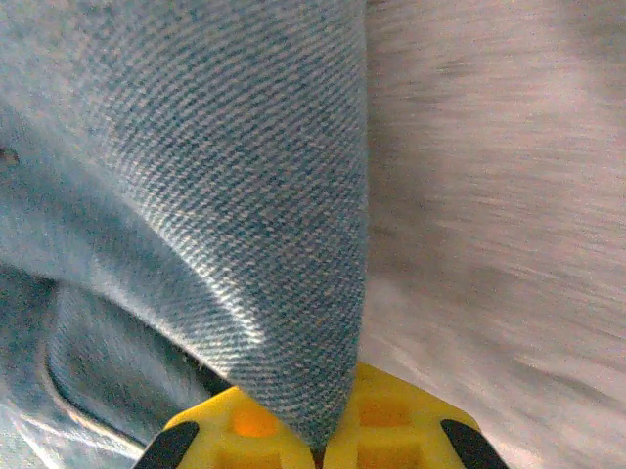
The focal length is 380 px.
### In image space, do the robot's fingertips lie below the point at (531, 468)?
no

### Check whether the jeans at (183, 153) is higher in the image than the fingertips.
yes

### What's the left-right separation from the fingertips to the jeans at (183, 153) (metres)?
left: 0.025 metres

